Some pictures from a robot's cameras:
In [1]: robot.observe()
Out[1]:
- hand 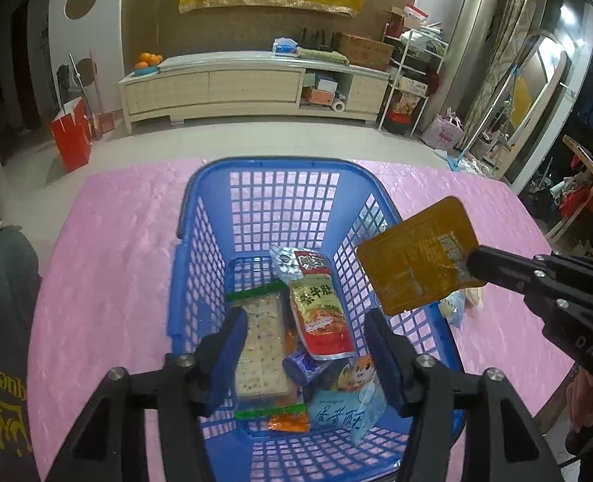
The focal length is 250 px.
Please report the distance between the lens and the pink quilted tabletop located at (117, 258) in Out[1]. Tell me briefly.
Depth: 0.272 m.
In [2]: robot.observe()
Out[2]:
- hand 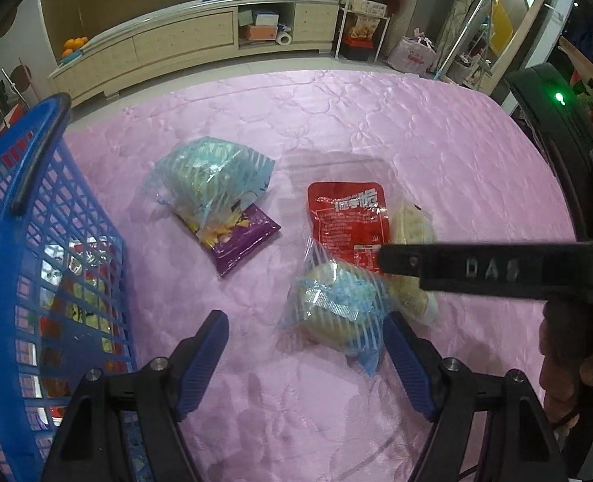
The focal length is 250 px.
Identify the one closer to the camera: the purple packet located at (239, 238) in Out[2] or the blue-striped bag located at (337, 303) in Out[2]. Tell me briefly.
The blue-striped bag, I think.
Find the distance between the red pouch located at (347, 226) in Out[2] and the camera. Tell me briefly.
Close to 0.180 m.
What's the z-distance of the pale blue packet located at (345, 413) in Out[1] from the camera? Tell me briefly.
Close to 0.151 m.
